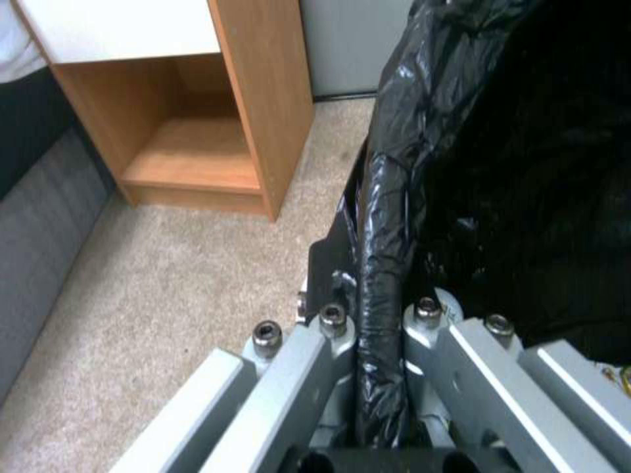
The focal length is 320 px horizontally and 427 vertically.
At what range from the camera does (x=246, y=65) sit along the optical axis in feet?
1.777

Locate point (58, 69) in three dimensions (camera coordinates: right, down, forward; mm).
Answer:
(-473, -236, 581)

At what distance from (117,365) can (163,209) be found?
0.295 m

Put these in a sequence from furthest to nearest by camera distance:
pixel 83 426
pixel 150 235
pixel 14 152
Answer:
pixel 150 235
pixel 14 152
pixel 83 426

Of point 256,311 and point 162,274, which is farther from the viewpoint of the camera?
point 162,274

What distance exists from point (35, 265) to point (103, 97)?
276 millimetres

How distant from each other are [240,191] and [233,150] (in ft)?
0.354

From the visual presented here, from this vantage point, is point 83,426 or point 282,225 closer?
point 83,426

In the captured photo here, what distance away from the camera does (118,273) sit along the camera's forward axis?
0.637m

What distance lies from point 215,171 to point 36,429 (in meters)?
0.432

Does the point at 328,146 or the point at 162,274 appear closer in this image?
the point at 162,274

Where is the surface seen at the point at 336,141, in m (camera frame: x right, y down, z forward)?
(0.053, -0.179, 0.779)

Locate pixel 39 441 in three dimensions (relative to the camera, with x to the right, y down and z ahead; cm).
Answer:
(-41.0, 22.4, 47.0)

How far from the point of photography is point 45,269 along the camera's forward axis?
0.591 meters

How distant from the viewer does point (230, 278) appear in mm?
585

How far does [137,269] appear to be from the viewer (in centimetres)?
63.6

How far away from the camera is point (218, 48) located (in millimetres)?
498

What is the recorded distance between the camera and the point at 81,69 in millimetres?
607

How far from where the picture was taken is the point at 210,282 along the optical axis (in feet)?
1.930

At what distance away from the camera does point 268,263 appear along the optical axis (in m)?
0.592

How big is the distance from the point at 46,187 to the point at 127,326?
0.260m

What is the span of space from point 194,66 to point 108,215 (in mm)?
356

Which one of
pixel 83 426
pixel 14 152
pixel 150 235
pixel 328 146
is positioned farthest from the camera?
pixel 328 146
